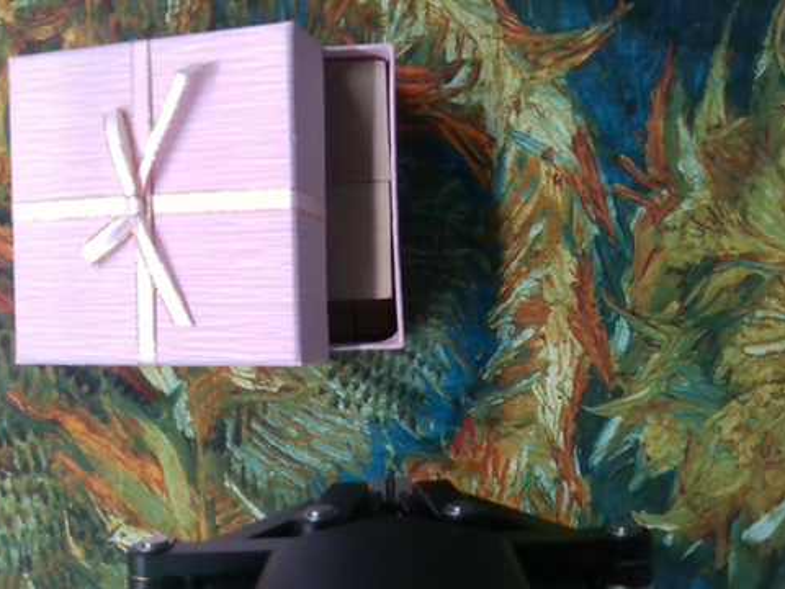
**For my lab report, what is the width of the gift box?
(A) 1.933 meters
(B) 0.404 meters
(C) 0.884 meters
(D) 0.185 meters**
(D) 0.185 meters

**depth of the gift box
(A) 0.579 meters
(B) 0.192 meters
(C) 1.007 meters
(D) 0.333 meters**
(D) 0.333 meters

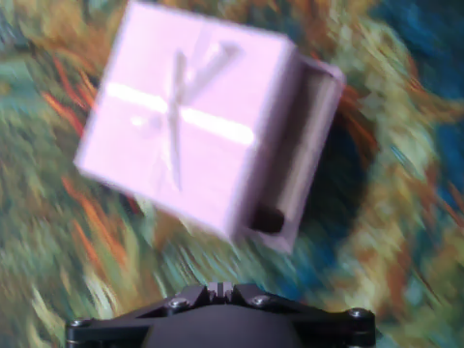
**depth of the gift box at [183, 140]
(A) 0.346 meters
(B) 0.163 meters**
(A) 0.346 meters

